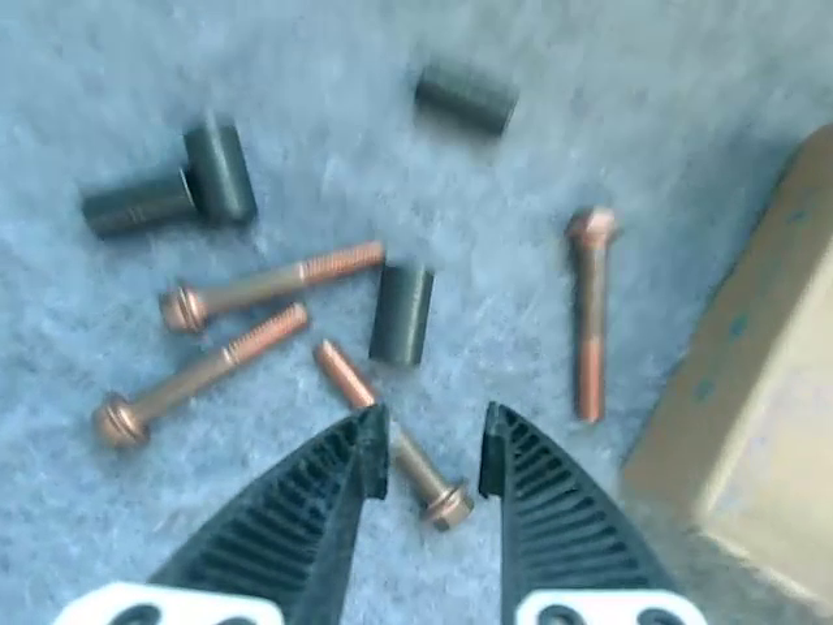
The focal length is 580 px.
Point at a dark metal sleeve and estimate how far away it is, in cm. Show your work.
Pixel: (404, 305)
Opposite edges: (394, 364), (409, 266)
Size in the image = sqrt((409 - 394)**2 + (364 - 266)**2) = 99 px
Physical size ~ 3.3 cm
Distance = focal length * physical size / size in the image = 580 * 3.3 / 99 = 19.3 cm
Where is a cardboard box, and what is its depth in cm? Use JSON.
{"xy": [733, 449], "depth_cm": 15.8}
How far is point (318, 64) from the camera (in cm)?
21.5
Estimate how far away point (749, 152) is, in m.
0.226
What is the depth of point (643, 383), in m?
0.212
